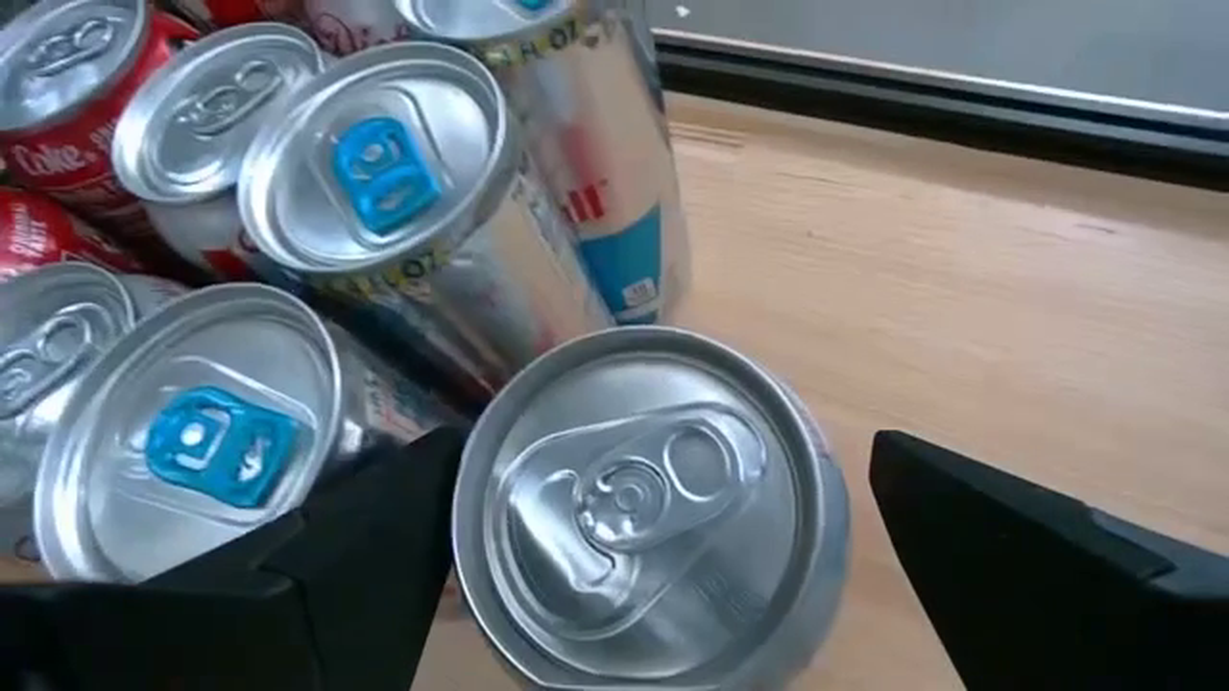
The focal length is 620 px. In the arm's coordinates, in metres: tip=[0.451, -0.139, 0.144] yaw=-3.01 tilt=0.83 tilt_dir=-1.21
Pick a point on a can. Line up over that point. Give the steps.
Can: at (644, 509)
Spot straight below the gripper: (686, 450)
Offset right in the image ≈ -0.004 m
Offset up in the image ≈ -0.014 m
Image right, in the arm's axes = (cos(yaw), sin(yaw)) = (cos(-3.01), sin(-3.01)) = (-0.991, -0.131)
Image up, in the arm's axes = (-sin(yaw), cos(yaw)) = (0.131, -0.991)
Move = offset right × image right + offset up × image up = -0.004 × (-0.991, -0.131) + (-0.014) × (0.131, -0.991) = (0.002, 0.014) m
Goal = tip + move = (0.451, -0.139) + (0.002, 0.014) = (0.453, -0.125) m
Length of the move = √(0.002² + 0.014²) = 0.014 m
Lined up before moving (within 0.02 m)? 0.014 < 0.02, so yes
